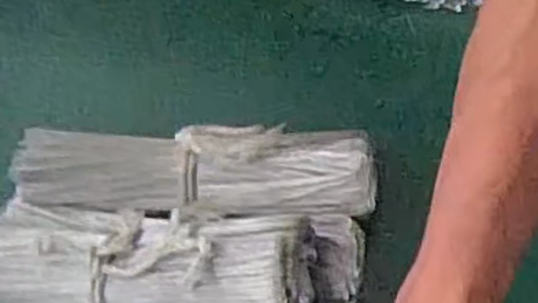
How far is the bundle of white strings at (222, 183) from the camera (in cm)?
55.2
